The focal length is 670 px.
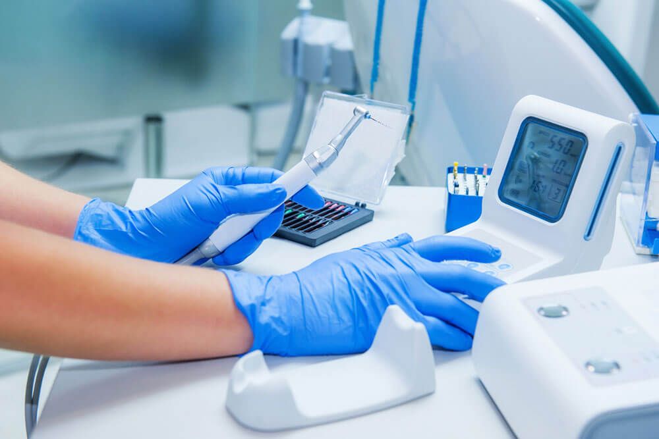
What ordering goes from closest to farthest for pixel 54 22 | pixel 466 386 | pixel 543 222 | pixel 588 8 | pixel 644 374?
pixel 644 374, pixel 466 386, pixel 543 222, pixel 588 8, pixel 54 22

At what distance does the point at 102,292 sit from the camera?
577 mm

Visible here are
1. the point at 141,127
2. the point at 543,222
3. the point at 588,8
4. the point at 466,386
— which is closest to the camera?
the point at 466,386

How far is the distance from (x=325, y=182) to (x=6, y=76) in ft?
5.44

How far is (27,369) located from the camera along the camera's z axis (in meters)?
1.72

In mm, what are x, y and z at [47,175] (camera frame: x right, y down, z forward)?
(-1082, -169, 2566)

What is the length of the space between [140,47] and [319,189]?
63.9 inches

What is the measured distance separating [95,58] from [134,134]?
43cm

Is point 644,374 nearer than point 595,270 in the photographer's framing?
Yes

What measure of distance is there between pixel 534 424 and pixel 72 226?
2.04 feet

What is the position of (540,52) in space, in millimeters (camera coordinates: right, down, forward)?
(316, -250, 1006)

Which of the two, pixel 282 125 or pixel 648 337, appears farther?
pixel 282 125

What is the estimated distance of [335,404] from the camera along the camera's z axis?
0.56 meters

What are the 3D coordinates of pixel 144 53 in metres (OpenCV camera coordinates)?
(-0.66, -0.60, 2.40)

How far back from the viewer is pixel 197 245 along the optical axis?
848mm

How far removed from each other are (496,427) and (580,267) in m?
0.24

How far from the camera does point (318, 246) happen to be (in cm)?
88

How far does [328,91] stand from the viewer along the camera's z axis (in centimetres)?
103

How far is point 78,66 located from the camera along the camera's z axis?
2.30 metres

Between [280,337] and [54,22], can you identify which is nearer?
[280,337]

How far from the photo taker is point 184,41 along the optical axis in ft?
8.06

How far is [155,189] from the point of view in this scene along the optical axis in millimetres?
1029

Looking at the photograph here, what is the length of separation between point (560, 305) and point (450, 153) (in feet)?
2.29
